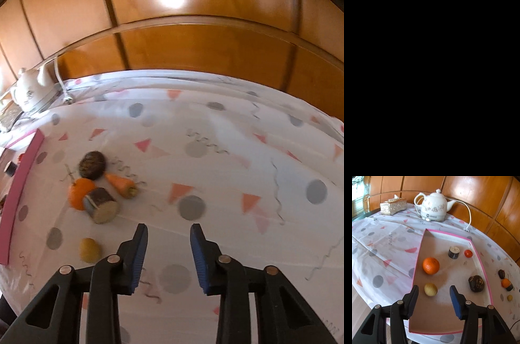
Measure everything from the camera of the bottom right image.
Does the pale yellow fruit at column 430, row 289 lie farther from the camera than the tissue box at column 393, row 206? nope
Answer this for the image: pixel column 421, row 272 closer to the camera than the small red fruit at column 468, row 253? yep
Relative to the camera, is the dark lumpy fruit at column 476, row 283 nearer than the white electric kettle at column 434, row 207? yep
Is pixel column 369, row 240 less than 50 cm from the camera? yep
